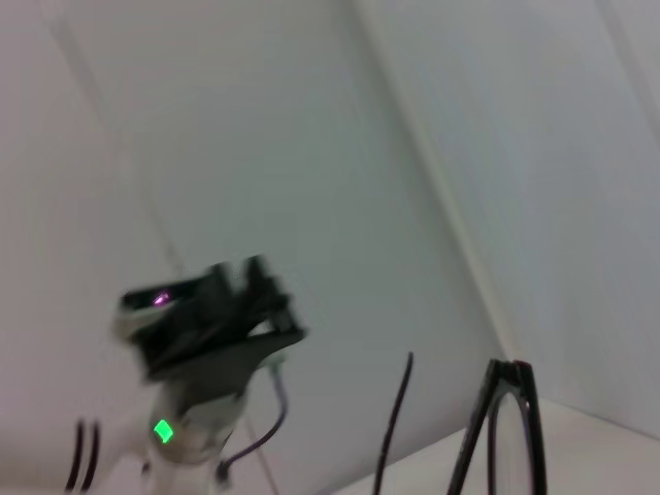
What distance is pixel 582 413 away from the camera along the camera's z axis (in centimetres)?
77.8

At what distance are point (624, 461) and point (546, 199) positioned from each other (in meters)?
0.284

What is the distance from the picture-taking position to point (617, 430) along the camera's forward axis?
71.9 centimetres

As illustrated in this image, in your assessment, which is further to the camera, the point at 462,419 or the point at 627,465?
the point at 462,419

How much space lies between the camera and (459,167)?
0.793 metres

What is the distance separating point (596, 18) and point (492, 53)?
14.5 cm

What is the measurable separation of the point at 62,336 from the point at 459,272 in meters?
0.518

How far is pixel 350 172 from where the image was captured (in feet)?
2.723

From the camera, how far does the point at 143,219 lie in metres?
0.762

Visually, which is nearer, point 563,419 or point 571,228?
point 571,228

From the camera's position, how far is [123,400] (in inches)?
30.08

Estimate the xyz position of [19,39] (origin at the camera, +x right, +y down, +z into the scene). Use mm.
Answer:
(-363, -240, 719)

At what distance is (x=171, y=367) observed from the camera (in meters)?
0.390

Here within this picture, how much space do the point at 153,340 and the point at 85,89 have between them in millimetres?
461

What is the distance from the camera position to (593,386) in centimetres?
73.1

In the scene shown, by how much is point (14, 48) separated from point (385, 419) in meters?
0.647

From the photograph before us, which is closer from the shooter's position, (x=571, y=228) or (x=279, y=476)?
(x=571, y=228)

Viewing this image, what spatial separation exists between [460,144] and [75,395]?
55.2 centimetres

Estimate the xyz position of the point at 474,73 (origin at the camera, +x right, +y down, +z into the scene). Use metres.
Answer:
(0.148, -0.189, 0.673)

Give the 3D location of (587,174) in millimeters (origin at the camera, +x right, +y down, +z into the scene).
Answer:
(233, -69, 585)

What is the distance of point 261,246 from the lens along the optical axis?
802 millimetres
